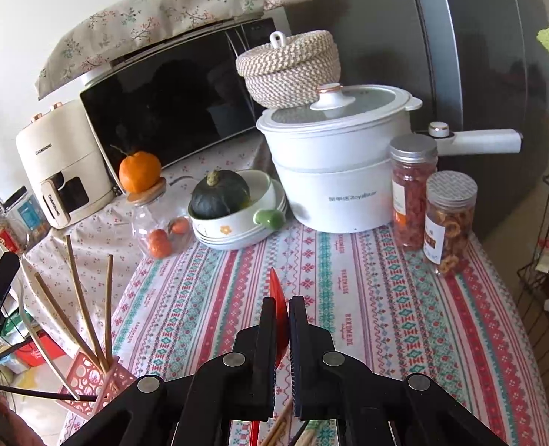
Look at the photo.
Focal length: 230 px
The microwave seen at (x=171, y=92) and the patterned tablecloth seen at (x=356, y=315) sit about 0.542 m from each other.
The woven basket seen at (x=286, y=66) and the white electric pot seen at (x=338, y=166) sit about 0.167 m from each other.
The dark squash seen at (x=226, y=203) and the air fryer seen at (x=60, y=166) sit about 0.464 m from each other.
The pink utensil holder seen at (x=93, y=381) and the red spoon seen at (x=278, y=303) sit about 0.284 m from each other.
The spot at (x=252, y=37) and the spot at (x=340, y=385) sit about 0.633 m from each other.
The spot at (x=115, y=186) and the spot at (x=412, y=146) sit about 0.682 m from each other.
